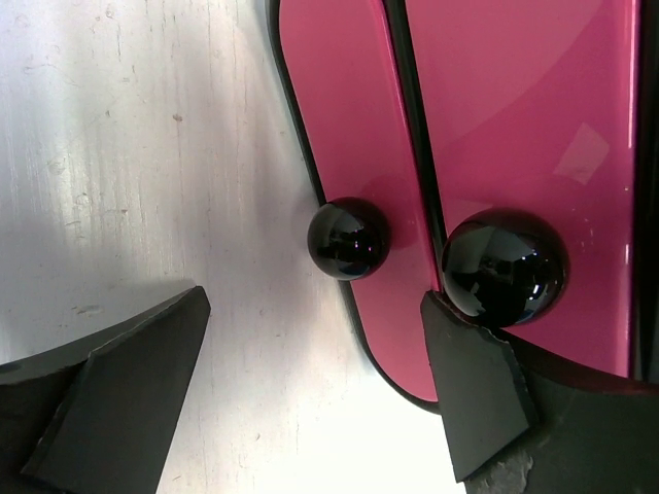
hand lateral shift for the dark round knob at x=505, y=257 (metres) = 0.047 to the right
